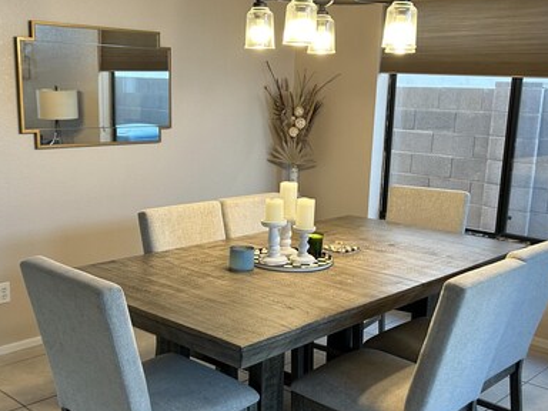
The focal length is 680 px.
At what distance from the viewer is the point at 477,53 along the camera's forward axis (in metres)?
4.22

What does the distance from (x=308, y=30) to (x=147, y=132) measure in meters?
1.95

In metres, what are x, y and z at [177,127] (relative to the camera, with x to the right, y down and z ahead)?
(-0.61, -0.49, 4.38)

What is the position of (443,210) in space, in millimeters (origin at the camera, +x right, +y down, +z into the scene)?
(953, 30, 3863)

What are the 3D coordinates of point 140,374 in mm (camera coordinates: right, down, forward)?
(-389, 493, 1966)

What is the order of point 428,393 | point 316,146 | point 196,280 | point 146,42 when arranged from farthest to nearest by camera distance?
point 316,146, point 146,42, point 196,280, point 428,393

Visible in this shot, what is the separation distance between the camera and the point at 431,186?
4698mm

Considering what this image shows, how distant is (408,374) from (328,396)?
1.05 feet

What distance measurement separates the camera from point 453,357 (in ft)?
6.89

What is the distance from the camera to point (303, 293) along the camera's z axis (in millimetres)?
2468

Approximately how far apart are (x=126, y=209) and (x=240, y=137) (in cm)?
104

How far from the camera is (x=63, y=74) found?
3.73 meters

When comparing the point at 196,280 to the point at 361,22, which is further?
the point at 361,22

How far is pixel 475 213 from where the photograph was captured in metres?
4.49

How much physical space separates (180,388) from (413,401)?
2.53 feet

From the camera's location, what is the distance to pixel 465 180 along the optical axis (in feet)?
14.8

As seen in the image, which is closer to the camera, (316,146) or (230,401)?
(230,401)

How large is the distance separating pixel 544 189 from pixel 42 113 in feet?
9.72

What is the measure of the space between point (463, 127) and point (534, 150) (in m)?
0.50

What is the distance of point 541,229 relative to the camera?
4.23 m

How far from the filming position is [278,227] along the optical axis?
281 centimetres

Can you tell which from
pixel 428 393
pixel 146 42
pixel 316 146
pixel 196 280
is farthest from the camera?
pixel 316 146
